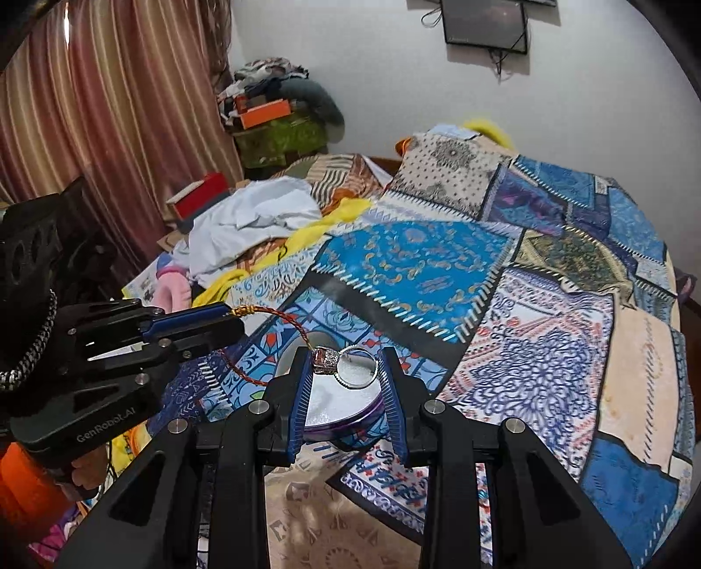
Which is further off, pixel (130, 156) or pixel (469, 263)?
Pixel (130, 156)
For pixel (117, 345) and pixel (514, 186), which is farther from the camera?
Pixel (514, 186)
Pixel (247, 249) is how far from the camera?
68.2cm
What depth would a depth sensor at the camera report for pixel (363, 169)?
96.3cm
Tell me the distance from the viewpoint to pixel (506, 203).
50.9cm
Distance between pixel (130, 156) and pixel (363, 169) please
135.9cm
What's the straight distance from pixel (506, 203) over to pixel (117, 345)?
68.2cm
